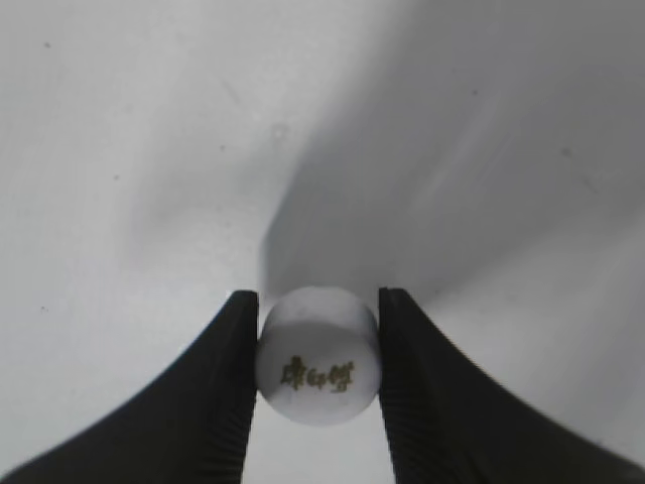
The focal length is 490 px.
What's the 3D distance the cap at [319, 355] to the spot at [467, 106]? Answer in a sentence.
The spot at [467, 106] lies at a distance from the cap at [319, 355] of about 0.063 m.

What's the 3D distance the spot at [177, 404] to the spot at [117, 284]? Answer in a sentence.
The spot at [117, 284] lies at a distance from the spot at [177, 404] of about 0.070 m.

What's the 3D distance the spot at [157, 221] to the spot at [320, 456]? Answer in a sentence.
The spot at [320, 456] lies at a distance from the spot at [157, 221] of about 0.087 m.

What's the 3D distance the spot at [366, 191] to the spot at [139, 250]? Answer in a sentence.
The spot at [139, 250] lies at a distance from the spot at [366, 191] of about 0.061 m.

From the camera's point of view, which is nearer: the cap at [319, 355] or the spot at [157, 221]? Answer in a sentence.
The nearer to the camera, of the cap at [319, 355] and the spot at [157, 221], is the cap at [319, 355].

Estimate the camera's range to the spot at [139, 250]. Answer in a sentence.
The estimated depth of the spot at [139, 250] from the camera is 0.129 m.

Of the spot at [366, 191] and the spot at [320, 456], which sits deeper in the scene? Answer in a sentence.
From the camera's viewpoint, the farther of the spot at [366, 191] and the spot at [320, 456] is the spot at [320, 456].

